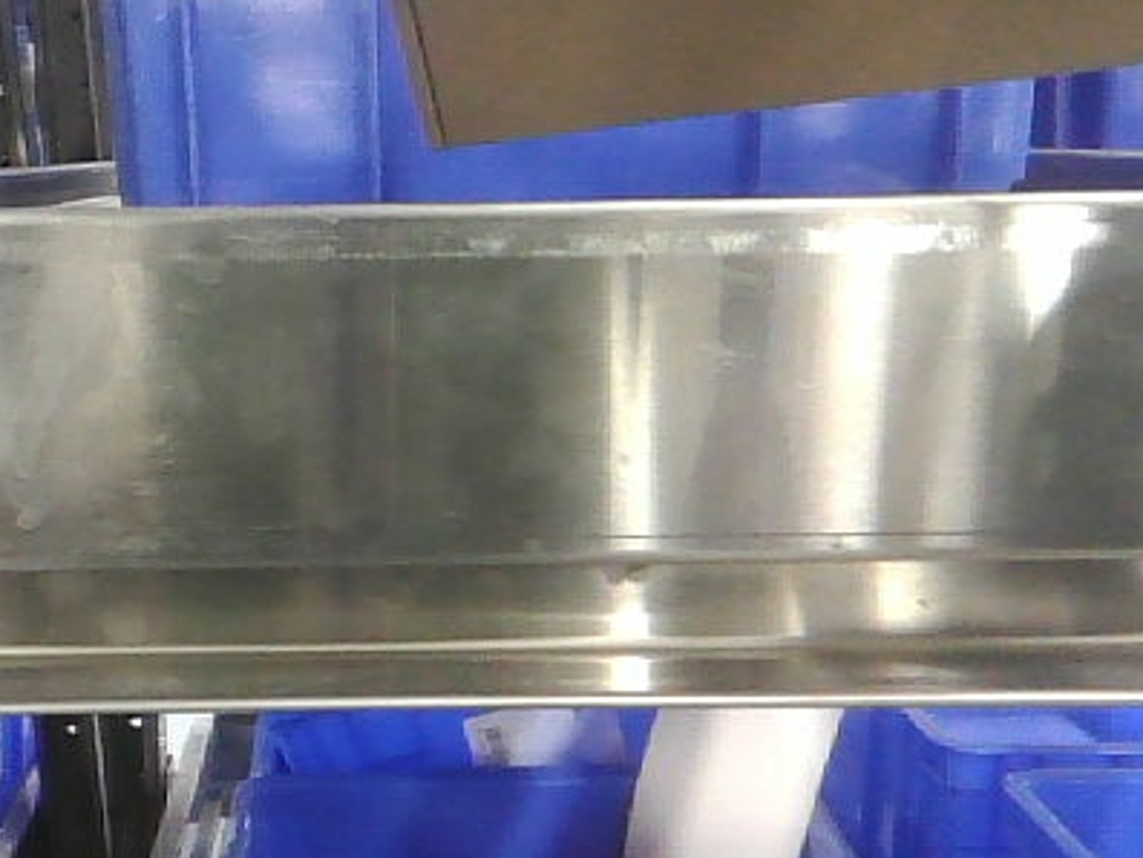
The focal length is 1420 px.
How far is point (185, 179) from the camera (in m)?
0.523
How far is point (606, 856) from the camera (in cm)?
88.9
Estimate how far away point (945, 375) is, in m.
0.267
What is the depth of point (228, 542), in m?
0.276
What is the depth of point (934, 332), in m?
0.264
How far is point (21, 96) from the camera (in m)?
0.995
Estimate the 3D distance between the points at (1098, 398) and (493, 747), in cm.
68.6
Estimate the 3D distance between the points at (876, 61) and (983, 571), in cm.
17.9
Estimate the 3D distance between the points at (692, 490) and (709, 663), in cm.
5.6
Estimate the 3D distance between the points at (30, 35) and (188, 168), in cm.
53.7
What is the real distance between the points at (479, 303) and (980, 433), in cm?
9.9
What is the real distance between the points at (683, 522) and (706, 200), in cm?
27.5
